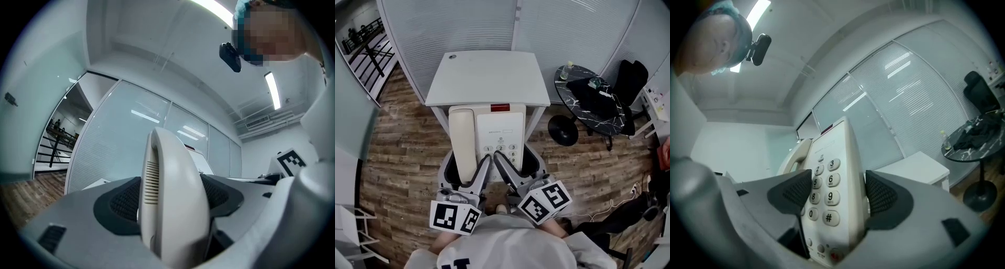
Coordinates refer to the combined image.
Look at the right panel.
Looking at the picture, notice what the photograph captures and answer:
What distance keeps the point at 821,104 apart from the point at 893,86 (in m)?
1.298

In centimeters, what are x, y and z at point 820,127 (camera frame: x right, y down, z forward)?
(-35.3, -11.7, 159.1)

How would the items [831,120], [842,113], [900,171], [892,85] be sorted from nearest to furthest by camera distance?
[900,171]
[892,85]
[842,113]
[831,120]

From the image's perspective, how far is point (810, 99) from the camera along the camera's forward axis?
1.793 meters

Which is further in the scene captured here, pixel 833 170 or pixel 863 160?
pixel 863 160

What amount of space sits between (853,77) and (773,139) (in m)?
2.256

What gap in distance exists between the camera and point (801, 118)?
6.580ft

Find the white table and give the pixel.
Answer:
(916, 168)

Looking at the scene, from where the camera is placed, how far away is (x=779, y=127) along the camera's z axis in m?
1.931

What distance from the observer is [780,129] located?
1922mm

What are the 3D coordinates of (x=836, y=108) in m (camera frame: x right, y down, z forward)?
(-0.018, -0.436, 1.364)

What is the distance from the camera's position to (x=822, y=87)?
1572mm

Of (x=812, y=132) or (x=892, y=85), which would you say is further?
(x=812, y=132)

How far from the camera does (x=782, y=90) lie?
6.293ft

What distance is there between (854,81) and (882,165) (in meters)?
1.343

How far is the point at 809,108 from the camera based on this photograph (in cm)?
180.7

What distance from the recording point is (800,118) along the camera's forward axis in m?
2.061

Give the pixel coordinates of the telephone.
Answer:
(830,202)

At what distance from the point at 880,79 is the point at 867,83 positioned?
20.0 centimetres
